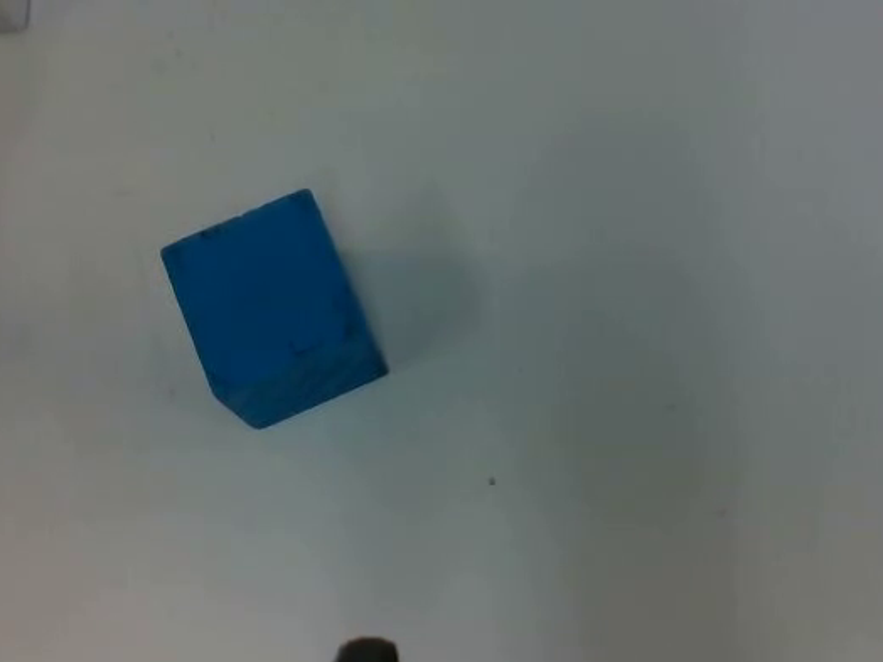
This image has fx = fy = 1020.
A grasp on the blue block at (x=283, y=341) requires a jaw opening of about 4.8 cm.
